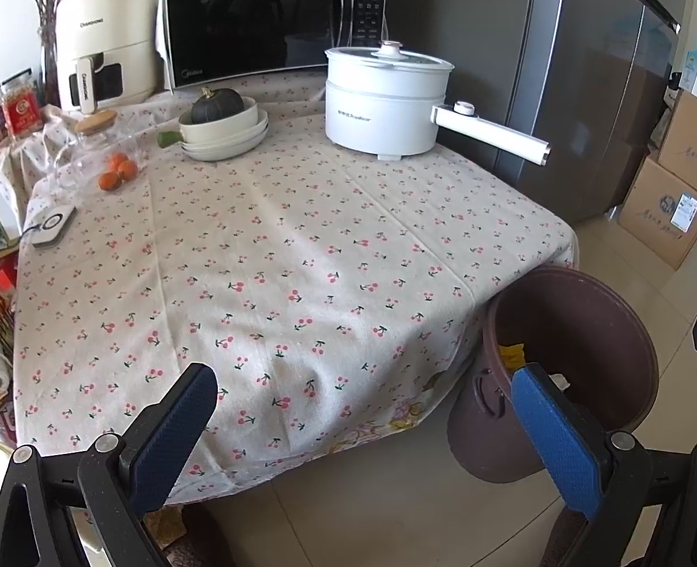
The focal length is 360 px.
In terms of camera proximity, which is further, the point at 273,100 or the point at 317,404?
the point at 273,100

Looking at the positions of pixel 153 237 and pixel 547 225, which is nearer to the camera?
pixel 153 237

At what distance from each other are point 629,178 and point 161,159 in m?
1.556

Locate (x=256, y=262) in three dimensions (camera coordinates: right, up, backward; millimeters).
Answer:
(-107, 24, -403)

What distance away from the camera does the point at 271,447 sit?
0.302 m

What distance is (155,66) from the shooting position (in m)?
0.592

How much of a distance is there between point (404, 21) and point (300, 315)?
891 mm

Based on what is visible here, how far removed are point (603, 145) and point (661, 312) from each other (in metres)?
0.558

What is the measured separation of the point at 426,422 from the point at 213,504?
15.49 inches

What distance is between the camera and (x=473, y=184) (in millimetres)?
557

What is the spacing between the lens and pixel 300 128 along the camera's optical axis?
68.5 centimetres

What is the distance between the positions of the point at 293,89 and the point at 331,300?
568 millimetres

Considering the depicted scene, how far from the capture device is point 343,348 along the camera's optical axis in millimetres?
315

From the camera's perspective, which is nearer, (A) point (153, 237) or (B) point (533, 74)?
(A) point (153, 237)

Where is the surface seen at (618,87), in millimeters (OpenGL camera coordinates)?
(728, 521, -635)

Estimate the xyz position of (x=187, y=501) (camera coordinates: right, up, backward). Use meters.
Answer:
(-0.171, -0.230, -0.292)

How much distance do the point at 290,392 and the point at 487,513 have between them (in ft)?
1.429

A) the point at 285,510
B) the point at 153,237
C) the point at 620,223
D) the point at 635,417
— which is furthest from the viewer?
the point at 620,223

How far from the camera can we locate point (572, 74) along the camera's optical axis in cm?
52.8

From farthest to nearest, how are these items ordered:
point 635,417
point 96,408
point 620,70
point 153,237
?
1. point 620,70
2. point 153,237
3. point 635,417
4. point 96,408

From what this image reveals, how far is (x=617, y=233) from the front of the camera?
1072mm

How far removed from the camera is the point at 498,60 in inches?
22.98

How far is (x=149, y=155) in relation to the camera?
587 mm
